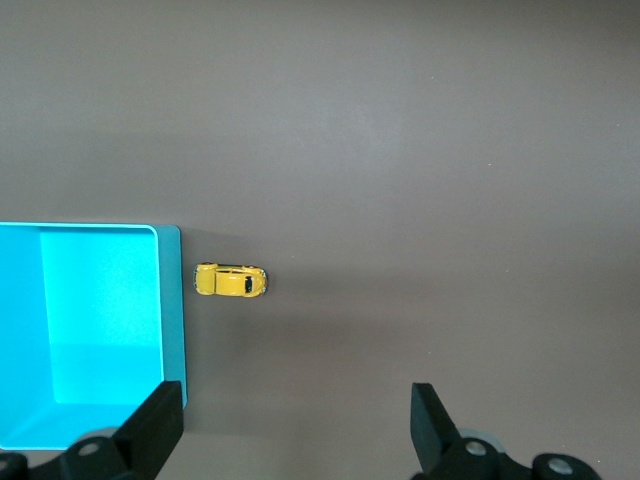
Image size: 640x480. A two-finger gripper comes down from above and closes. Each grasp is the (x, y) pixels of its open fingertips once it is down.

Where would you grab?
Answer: [[151, 313], [185, 318]]

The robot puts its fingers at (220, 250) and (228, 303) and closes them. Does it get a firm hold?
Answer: Yes

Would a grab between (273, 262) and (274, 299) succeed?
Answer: No

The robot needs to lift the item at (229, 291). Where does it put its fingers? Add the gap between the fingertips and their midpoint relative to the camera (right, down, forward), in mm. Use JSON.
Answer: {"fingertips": [[230, 297], [231, 260]], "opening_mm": 59, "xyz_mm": [-143, 54, 602]}

